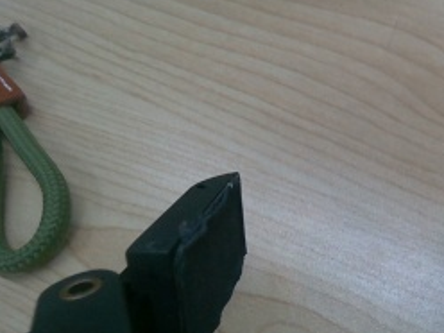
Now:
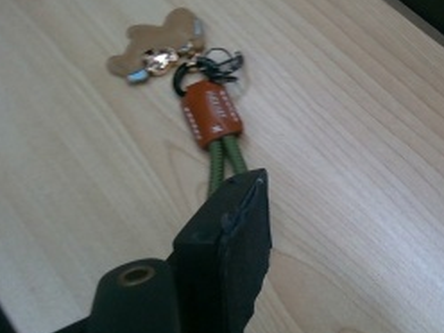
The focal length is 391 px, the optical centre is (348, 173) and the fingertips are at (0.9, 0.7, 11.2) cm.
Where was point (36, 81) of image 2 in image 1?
out of view
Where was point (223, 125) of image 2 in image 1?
out of view
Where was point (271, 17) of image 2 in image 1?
out of view
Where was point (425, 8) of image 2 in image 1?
out of view
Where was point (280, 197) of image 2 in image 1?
[90, 162]
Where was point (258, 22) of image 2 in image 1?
out of view
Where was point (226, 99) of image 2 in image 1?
out of view
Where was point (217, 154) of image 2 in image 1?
out of view
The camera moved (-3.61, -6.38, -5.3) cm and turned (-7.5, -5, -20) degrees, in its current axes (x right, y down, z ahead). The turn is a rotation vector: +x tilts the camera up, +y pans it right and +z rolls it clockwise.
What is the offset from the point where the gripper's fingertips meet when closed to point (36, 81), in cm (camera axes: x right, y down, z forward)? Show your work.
Same point in image 1: out of view, so can't triangulate
Depth by eye ≈ 21.6 cm
Right of the camera ≈ -17.4 cm
Down from the camera ≈ -5.1 cm
Offset = (right, down, depth) - fingertips = (-17.4, -5.1, 21.6) - (0.9, 0.7, 11.2) = (-18.3, -5.8, 10.4) cm
Between the fingers? no
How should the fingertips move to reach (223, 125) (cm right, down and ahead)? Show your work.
Same point in image 1: out of view, so can't triangulate
Depth by eye ≈ 19.8 cm
Right of the camera = (x - centre x) · depth / focal length = (223 - 348) · 19.8 / 391 = -6.3 cm
Down from the camera = (y - centre y) · depth / focal length = (125 - 173) · 19.8 / 391 = -2.4 cm
Offset = (right, down, depth) - fingertips = (-6.3, -2.4, 19.8) - (0.9, 0.7, 11.2) = (-7.2, -3.1, 8.6) cm
Between the fingers? no
